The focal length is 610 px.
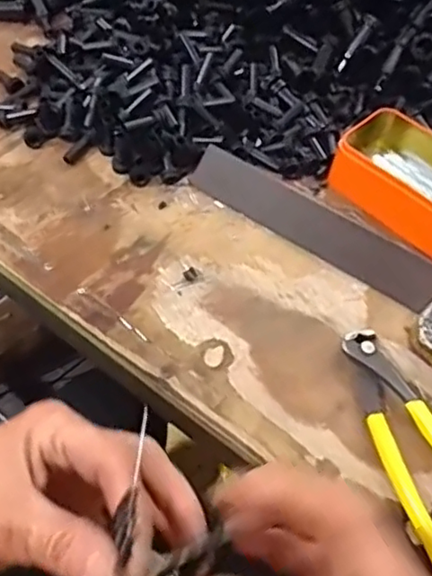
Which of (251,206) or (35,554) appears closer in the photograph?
(35,554)

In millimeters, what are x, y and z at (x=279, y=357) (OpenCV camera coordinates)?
(45, 49, 452)

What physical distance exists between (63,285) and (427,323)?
270 millimetres

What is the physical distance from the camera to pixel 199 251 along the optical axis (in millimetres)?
493

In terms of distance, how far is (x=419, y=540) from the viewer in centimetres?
38.7

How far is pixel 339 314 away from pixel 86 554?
29.2cm

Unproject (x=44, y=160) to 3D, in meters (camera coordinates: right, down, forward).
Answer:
(-0.152, -0.113, 0.527)

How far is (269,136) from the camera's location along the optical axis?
0.553 meters

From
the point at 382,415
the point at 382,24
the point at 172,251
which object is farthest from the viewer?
the point at 382,24

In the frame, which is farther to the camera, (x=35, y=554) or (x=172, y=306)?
(x=172, y=306)

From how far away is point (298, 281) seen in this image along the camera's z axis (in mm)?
487

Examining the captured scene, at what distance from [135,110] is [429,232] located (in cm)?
26.7

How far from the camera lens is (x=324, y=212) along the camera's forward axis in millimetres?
509

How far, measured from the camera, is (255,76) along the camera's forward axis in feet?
1.908

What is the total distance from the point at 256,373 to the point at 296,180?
0.191 metres

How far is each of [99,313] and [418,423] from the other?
23.3cm

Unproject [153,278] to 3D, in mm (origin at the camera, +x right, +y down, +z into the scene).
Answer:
(-49, -8, 474)

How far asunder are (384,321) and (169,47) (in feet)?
1.037

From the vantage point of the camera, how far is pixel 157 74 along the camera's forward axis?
1.789 ft

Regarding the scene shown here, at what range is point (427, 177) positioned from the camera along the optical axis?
21.18 inches

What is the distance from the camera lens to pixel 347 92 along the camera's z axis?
1.978 feet

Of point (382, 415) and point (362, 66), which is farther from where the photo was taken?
point (362, 66)

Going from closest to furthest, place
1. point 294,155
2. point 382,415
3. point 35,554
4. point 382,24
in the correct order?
1. point 35,554
2. point 382,415
3. point 294,155
4. point 382,24
